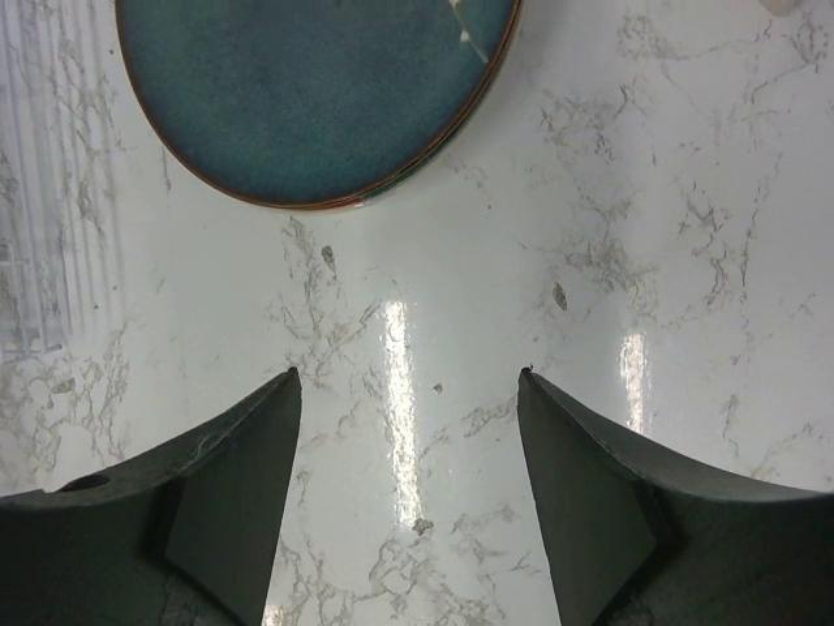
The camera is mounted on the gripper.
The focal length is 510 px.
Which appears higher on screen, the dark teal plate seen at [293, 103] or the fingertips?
The dark teal plate seen at [293, 103]
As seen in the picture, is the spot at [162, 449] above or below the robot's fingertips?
Below
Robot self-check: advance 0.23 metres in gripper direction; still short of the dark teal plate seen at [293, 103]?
Nope
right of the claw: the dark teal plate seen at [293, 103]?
Nope
